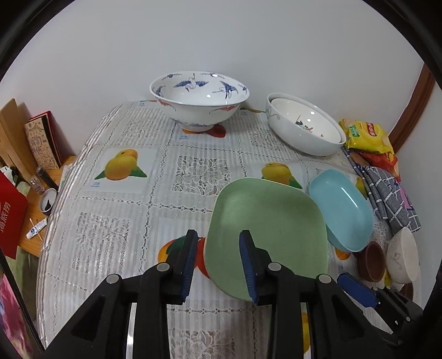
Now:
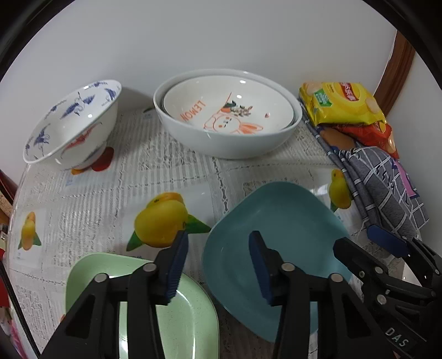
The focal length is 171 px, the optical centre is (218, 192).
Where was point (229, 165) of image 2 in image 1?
[305, 158]
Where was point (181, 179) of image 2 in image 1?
[280, 158]
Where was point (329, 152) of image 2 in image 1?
[355, 166]
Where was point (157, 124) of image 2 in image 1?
[253, 121]
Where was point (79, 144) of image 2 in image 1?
[226, 111]
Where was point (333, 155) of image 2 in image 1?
[357, 168]
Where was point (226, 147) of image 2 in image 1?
[312, 145]
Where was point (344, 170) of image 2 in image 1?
[363, 178]
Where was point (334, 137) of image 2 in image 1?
[358, 158]
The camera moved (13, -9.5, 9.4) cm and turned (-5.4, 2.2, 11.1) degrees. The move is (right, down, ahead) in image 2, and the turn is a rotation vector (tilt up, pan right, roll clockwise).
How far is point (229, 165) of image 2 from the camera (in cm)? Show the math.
In image 1: (305, 158)
Lens distortion: too large to triangulate
Depth ≈ 20.9 cm
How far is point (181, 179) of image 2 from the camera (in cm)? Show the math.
In image 1: (280, 158)
Lens distortion: too large to triangulate
Depth ≈ 19.5 cm
